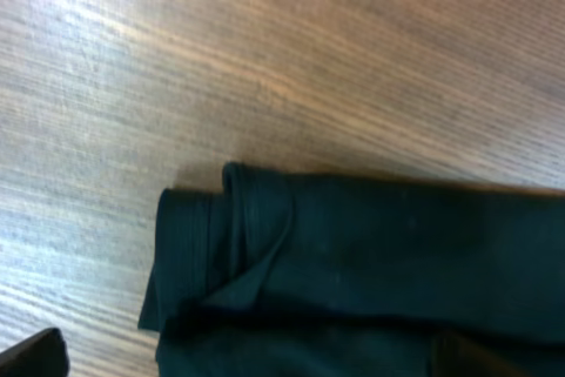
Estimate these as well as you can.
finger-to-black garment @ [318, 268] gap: 9.6 cm
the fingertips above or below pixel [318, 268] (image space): below
